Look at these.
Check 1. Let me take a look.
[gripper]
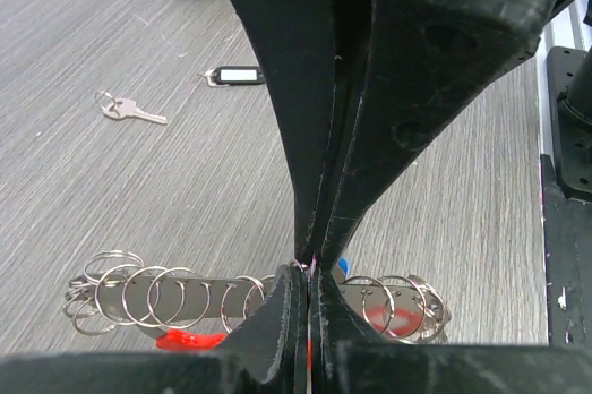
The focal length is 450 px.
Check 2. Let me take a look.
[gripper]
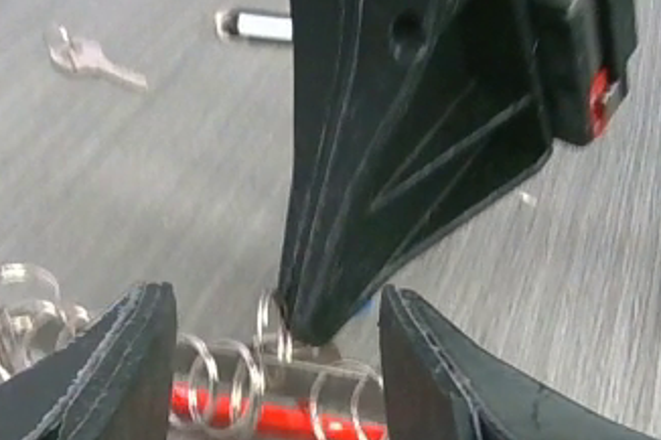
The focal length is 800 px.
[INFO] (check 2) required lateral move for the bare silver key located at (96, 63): Left
